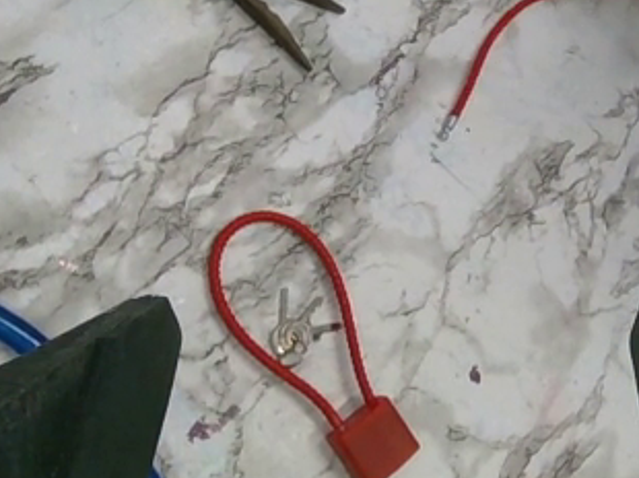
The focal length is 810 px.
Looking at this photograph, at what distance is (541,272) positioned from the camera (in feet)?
1.536

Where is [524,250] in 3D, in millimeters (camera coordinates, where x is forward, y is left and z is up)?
(467, -121, -7)

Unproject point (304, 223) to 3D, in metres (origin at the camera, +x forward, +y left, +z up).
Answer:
(0.405, 0.007, 0.008)

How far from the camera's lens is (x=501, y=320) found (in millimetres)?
448

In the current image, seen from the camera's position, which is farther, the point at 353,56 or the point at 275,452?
the point at 353,56

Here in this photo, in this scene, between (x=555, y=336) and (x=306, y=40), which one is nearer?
(x=306, y=40)

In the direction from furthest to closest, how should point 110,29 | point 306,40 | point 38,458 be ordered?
point 306,40 → point 110,29 → point 38,458

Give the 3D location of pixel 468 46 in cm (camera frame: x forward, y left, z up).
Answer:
(48.0, -9.1, 11.7)

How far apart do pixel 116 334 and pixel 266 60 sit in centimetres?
30.5

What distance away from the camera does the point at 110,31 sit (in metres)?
0.384

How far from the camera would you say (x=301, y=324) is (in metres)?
0.393

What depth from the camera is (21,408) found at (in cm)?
10.3

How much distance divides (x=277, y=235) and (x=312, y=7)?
129 millimetres

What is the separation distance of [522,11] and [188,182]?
0.256 meters

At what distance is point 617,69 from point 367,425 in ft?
1.042

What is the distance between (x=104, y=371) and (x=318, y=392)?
263 mm

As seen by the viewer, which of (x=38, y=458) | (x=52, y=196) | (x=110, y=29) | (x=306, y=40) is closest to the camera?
(x=38, y=458)

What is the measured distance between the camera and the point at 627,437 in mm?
473

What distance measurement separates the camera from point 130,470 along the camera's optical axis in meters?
0.137

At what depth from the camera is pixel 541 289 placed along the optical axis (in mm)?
466

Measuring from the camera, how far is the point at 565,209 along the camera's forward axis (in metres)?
0.488

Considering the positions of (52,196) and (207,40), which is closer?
(52,196)

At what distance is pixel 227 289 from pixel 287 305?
0.030 metres
